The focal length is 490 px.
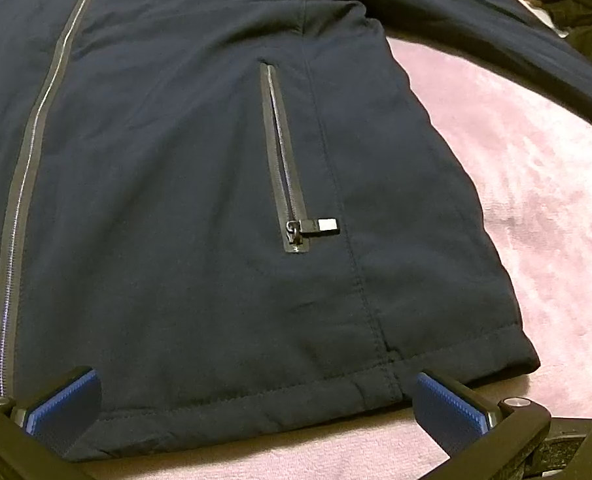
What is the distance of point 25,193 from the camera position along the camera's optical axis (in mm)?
280

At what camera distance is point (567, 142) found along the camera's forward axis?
0.36m

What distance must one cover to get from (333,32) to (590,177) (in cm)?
24.8

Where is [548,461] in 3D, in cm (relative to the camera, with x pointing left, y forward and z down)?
(-4.9, 7.7, 4.1)

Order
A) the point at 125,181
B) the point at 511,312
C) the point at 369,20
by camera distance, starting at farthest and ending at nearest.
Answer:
1. the point at 369,20
2. the point at 125,181
3. the point at 511,312

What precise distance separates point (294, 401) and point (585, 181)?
0.29 metres

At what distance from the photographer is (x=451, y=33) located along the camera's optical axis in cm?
40.9

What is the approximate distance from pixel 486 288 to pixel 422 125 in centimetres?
13.4

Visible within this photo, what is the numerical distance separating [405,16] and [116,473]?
0.43m

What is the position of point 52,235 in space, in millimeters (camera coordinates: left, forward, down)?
(144, 264, -4)

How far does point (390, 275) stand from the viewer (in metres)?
0.26

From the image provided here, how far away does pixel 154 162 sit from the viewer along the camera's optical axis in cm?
29.5

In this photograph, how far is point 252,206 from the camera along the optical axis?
0.933 ft

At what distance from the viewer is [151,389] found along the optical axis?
22.1cm

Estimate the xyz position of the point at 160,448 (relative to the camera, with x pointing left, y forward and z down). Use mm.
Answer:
(62, 207, 98)

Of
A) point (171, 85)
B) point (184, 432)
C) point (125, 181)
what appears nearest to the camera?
point (184, 432)

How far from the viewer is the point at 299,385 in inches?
9.02

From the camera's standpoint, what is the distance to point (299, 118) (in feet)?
1.08

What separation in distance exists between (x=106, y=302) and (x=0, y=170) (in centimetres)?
13.8

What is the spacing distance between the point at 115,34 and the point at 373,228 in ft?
0.93

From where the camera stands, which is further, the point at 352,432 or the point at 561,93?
the point at 561,93

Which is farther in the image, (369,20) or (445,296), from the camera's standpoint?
(369,20)

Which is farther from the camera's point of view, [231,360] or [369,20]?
[369,20]
